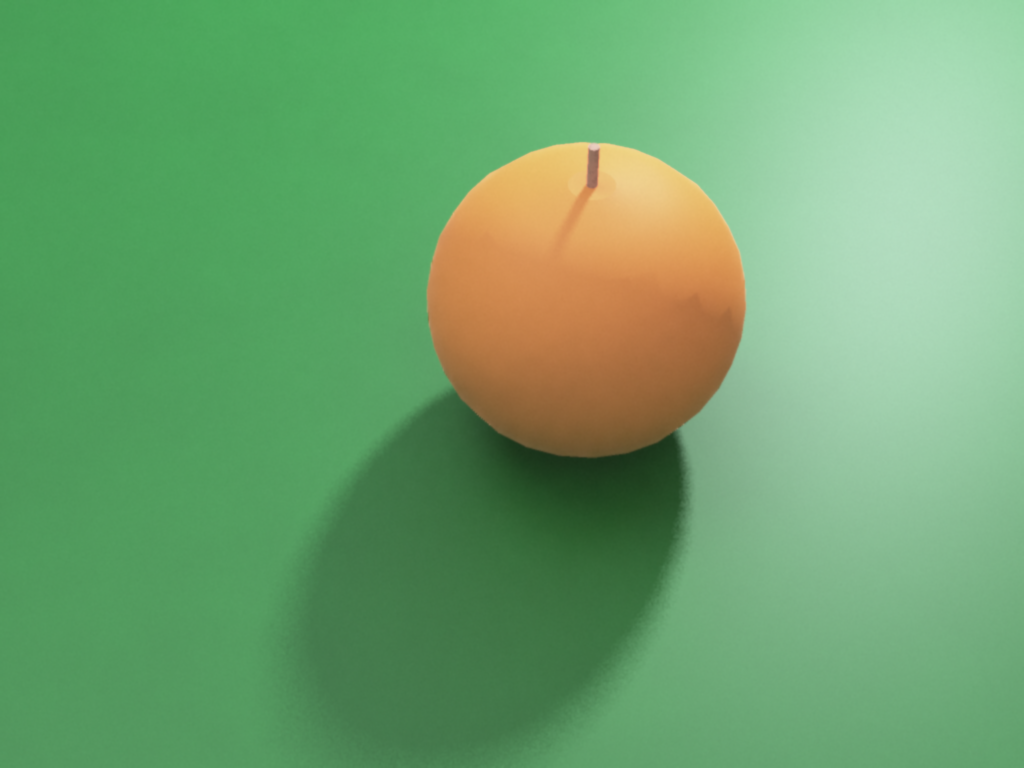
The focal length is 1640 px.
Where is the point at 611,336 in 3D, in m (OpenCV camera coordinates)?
(0.021, -0.010, 0.342)

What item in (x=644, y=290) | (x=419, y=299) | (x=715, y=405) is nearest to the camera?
(x=644, y=290)

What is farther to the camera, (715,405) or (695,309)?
(715,405)

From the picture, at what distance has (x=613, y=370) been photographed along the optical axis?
0.344m

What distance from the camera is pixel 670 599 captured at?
35.8cm

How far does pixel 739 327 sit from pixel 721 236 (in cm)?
2.1

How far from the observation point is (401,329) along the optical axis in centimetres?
41.8

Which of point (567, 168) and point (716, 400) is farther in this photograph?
point (716, 400)

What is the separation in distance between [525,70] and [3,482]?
0.208m

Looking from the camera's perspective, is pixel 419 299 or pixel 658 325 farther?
pixel 419 299

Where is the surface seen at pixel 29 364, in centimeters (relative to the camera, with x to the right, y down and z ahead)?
(-12.0, -0.5, 40.8)

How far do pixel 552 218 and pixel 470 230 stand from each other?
2.0 centimetres

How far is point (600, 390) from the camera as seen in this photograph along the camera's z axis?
346 mm

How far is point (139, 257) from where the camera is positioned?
0.437 meters

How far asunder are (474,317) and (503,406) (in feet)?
0.069

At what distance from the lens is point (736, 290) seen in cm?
36.0

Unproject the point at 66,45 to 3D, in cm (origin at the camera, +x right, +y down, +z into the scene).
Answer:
(-13.8, -10.5, 50.7)

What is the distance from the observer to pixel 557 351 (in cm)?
34.3

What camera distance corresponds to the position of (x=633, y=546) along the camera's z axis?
14.50 inches

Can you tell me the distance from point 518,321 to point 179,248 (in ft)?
0.438

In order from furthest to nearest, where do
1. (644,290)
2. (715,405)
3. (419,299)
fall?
(419,299) > (715,405) > (644,290)

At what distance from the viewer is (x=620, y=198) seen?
350 mm

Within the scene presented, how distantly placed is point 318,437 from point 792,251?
0.140 metres
